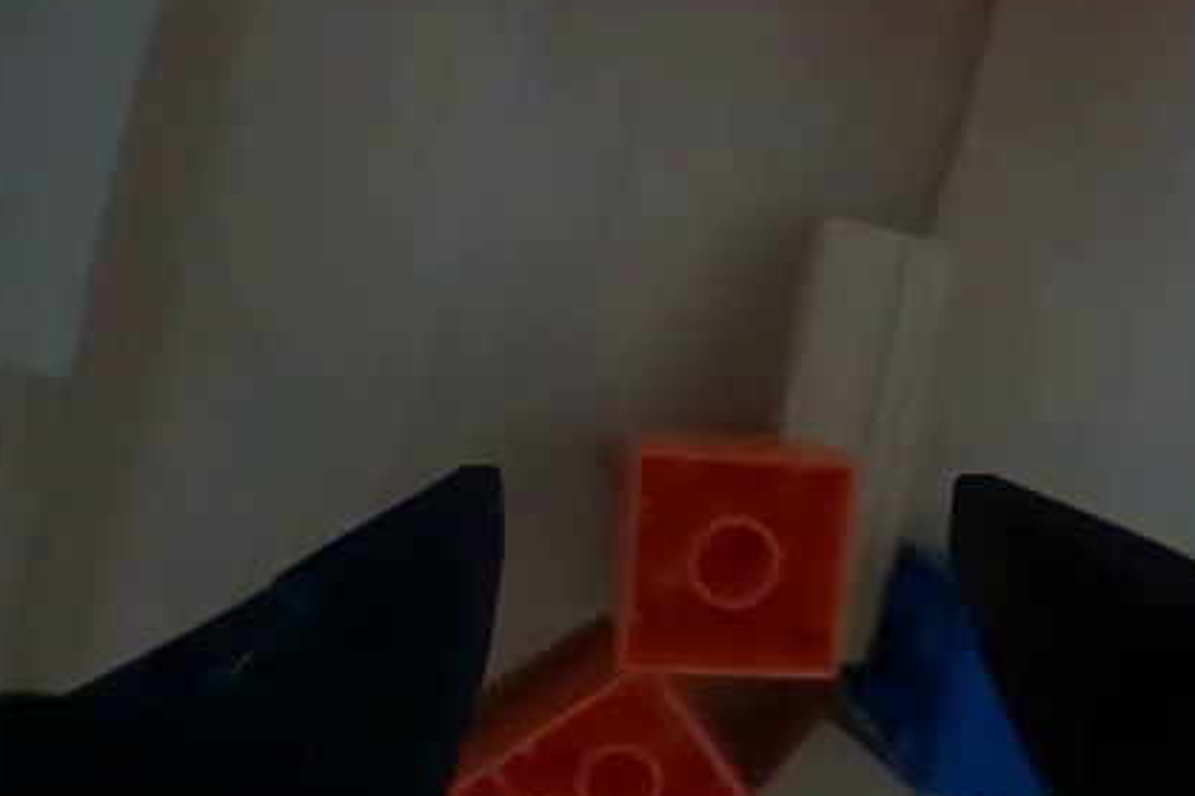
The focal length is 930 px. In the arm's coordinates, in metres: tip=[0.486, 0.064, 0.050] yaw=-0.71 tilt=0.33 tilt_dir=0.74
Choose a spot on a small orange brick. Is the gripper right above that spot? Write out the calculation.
Small orange brick: pixel (734, 560)
Where the gripper would land: (720, 475)
Error right in the image: about 0.002 m
Error up in the image: about -0.013 m
Image right, in the arm's axes = (cos(yaw), sin(yaw)) = (cos(-0.71), sin(-0.71)) = (0.758, -0.652)
Image up, in the arm's axes = (-sin(yaw), cos(yaw)) = (0.652, 0.758)
Move = error right * image right + error up * image up = 0.002 * (0.758, -0.652) + (-0.013) * (0.652, 0.758) = (-0.007, -0.011) m
Target = tip + move = (0.486, 0.064) + (-0.007, -0.011) = (0.479, 0.053) m
Length of the move = sqrt((-0.007)^2 + (-0.011)^2) = 0.013 m
Lined up (within 0.02 m)? 0.013 < 0.02, so yes
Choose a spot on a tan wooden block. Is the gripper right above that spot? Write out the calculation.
Tan wooden block: pixel (876, 372)
Where the gripper would land: (720, 475)
Error right in the image: about 0.029 m
Error up in the image: about 0.013 m
Image right, in the arm's axes = (cos(yaw), sin(yaw)) = (cos(-0.71), sin(-0.71)) = (0.758, -0.652)
Image up, in the arm's axes = (-sin(yaw), cos(yaw)) = (0.652, 0.758)
Move = error right * image right + error up * image up = 0.029 * (0.758, -0.652) + 0.013 * (0.652, 0.758) = (0.030, -0.009) m
Target = tip + move = (0.486, 0.064) + (0.030, -0.009) = (0.516, 0.055) m
Length of the move = sqrt(0.030^2 + (-0.009)^2) = 0.031 m
Lined up (within 0.02 m)? 0.031 >= 0.02, so no
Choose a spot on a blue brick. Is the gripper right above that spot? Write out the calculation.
Blue brick: pixel (928, 683)
Where the gripper would land: (720, 475)
Error right in the image: about 0.034 m
Error up in the image: about -0.035 m
Image right, in the arm's axes = (cos(yaw), sin(yaw)) = (cos(-0.71), sin(-0.71)) = (0.758, -0.652)
Image up, in the arm's axes = (-sin(yaw), cos(yaw)) = (0.652, 0.758)
Move = error right * image right + error up * image up = 0.034 * (0.758, -0.652) + (-0.035) * (0.652, 0.758) = (0.003, -0.049) m
Target = tip + move = (0.486, 0.064) + (0.003, -0.049) = (0.489, 0.015) m
Length of the move = sqrt(0.003^2 + (-0.049)^2) = 0.049 m
Lined up (within 0.02 m)? 0.049 >= 0.02, so no
